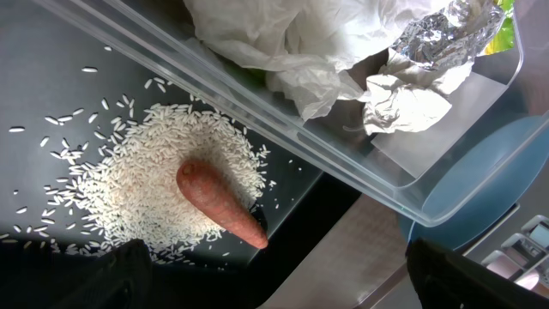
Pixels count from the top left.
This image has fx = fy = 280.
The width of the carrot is 2.3 cm.
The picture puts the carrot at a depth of 18.0 cm.
